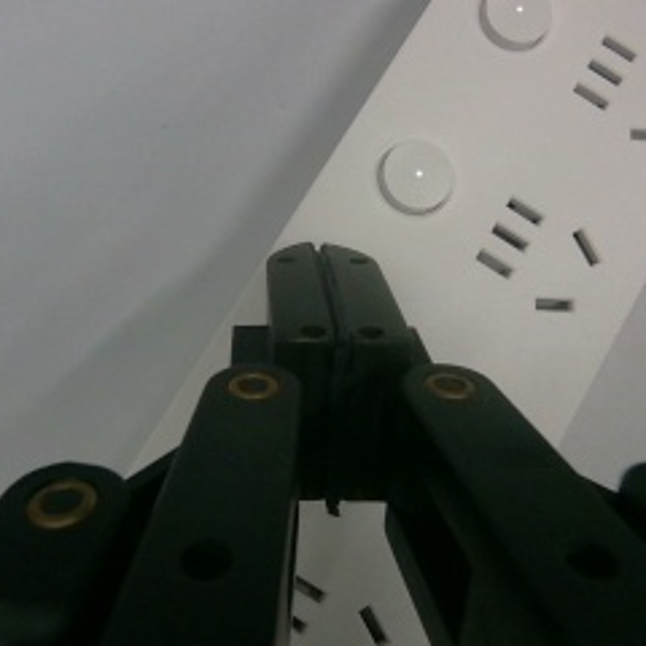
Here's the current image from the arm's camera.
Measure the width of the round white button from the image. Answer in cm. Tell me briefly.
It measures about 1.6 cm.

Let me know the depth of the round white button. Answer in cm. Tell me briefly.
About 11.7 cm.

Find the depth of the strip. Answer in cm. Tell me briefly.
The strip sits about 12.1 cm away.

